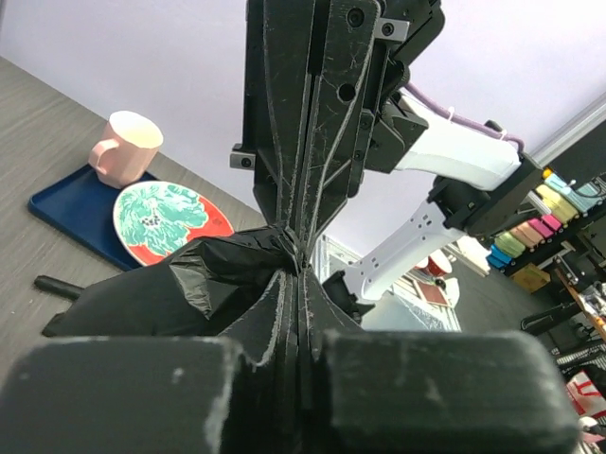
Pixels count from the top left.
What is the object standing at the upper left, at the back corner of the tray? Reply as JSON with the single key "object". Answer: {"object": "mug"}
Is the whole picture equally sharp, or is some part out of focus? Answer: The dark part closest to the camera at the bottom is blurry, while the middle of the scene is fairly sharp.
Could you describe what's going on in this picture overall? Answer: A black robot gripper is holding a crinkled, shiny black piece of material above a grey wood-look surface. To the left are a pink mug, a dark blue tray and a round red, white and green item, while a white and black robot arm reaches in from the right. The background on the right is a cluttered area with colourful stacked items.
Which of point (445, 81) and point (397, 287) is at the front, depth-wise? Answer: point (445, 81)
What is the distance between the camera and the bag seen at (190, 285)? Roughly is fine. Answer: approx. 0.15 metres
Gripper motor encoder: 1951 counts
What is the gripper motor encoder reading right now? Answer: The gripper motor encoder reads 1951 counts.
